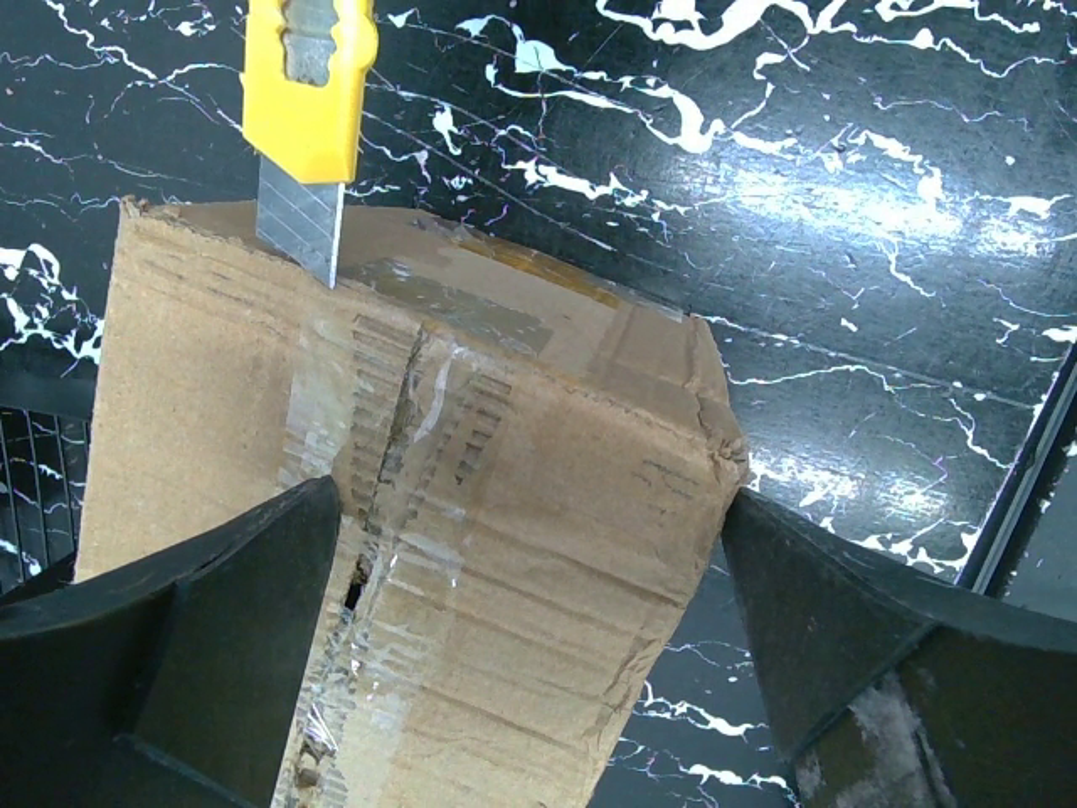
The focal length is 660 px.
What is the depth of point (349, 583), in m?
0.148
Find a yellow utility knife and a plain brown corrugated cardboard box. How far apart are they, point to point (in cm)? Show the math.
Yellow utility knife: pixel (312, 49), depth ~ 12.2 cm
Plain brown corrugated cardboard box: pixel (522, 428), depth ~ 13.1 cm
Offset across the image ~ 8.1 cm
Depth offset = 13.1 - 12.2 = 0.9 cm
Straight-line distance = sqrt(offset across the image**2 + depth offset**2) = sqrt(8.1**2 + 0.9**2) = 8.1 cm
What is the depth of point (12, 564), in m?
0.414
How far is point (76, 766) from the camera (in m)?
0.068
